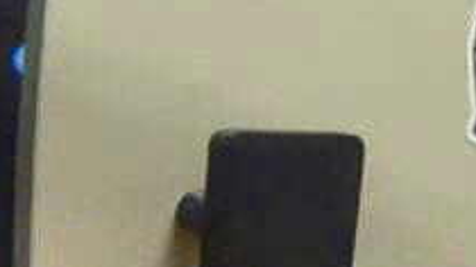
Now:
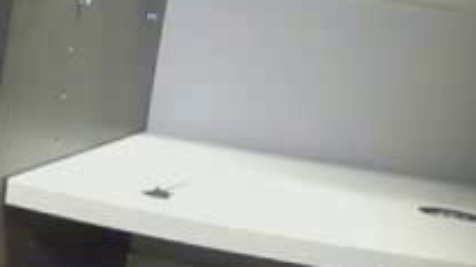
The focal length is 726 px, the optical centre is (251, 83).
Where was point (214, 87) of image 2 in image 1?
hidden
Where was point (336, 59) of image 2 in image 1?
hidden
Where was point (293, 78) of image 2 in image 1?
hidden
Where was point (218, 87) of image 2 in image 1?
hidden
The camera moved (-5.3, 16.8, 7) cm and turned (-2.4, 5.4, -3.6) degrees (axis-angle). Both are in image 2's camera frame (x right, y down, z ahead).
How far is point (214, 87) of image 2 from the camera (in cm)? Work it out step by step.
In image 1: hidden, so can't triangulate
Estimated depth ≈ 64.8 cm
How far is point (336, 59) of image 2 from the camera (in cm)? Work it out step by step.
In image 1: hidden, so can't triangulate
Estimated depth ≈ 63.8 cm
